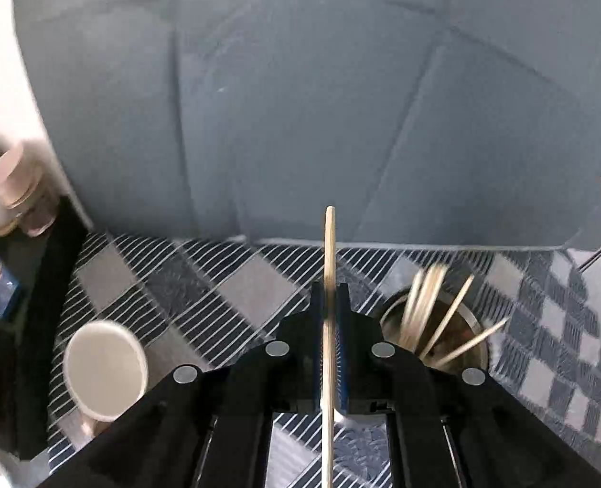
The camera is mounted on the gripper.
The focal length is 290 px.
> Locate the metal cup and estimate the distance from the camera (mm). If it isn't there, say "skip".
(451, 333), 221 millimeters
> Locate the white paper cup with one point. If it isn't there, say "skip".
(105, 369)
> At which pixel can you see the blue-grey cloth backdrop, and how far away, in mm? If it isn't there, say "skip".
(327, 75), 201 millimeters
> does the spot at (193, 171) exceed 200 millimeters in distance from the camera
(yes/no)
Yes.
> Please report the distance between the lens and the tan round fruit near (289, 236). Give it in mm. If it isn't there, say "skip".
skip
